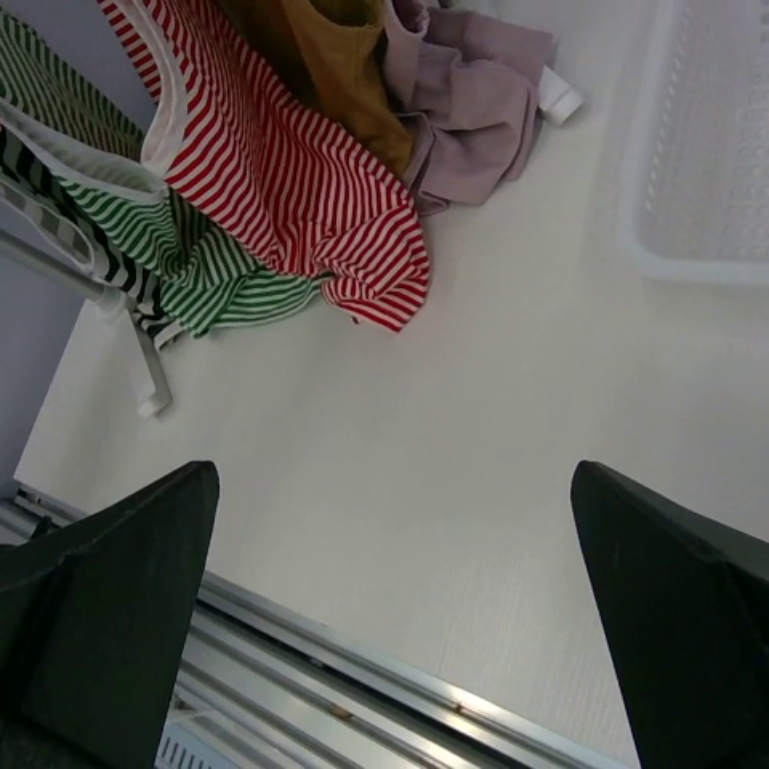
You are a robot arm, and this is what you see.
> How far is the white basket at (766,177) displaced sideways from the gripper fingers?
10.2 inches right.
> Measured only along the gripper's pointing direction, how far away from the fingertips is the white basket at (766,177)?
12.4 inches.
